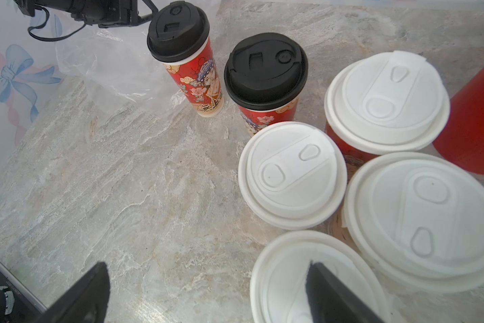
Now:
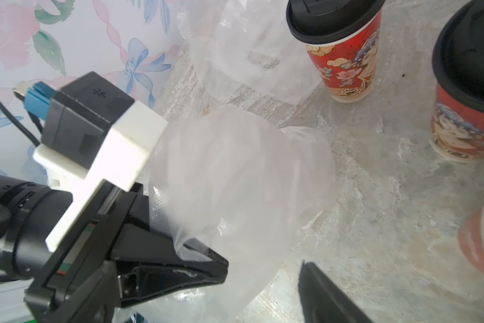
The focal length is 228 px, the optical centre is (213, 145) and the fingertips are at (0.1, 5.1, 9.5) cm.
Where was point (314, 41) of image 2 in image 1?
[164, 59]
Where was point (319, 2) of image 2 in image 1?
[165, 33]
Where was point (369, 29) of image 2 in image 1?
[201, 57]
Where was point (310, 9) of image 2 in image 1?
[158, 36]
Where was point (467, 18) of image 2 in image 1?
[233, 53]
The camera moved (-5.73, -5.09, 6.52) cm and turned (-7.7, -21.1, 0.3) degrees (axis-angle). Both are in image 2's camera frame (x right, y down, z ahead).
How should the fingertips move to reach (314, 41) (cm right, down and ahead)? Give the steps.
Same point in image 1: (164, 59)
Lens distortion: small
With the camera's turn undone = (164, 59) rotated by (7.7, 21.1, -0.3) degrees = (248, 23)
Shift in x = 248 − 314 = -66 px
Pixels from centre = 248 − 213 = 35 px
Depth = (focal length × move right − pixels from centre × move ahead) / shift = (228 × (-5.73) − 35 × 6.52) / (-66) = (-1306.44 − 228.2) / (-66) = -1534.64 / (-66) = 23.3 cm
Right of the camera ≈ 10.5 cm
Down from the camera ≈ -10.0 cm
From the fingertips = (right, down, depth) − fingertips = (10.5, -10.0, 23.3) − (0.1, 5.1, 9.5) = (10.4, -15.1, 13.8) cm
Between the fingers? no
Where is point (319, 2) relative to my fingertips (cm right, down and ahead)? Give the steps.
Same point in image 1: (165, 33)
Lens distortion: small
With the camera's turn undone = (165, 33) rotated by (7.7, 21.1, -0.3) degrees = (249, -7)
Shift in x = 249 − 319 = -70 px
Pixels from centre = 249 − 213 = 36 px
Depth = (focal length × move right − pixels from centre × move ahead) / shift = (228 × (-5.73) − 36 × 6.52) / (-70) = (-1306.44 − 234.72) / (-70) = -1541.16 / (-70) = 22.0 cm
Right of the camera ≈ 10.4 cm
Down from the camera ≈ -12.9 cm
From the fingertips = (right, down, depth) − fingertips = (10.4, -12.9, 22.0) − (0.1, 5.1, 9.5) = (10.3, -18.0, 12.5) cm
Between the fingers? no
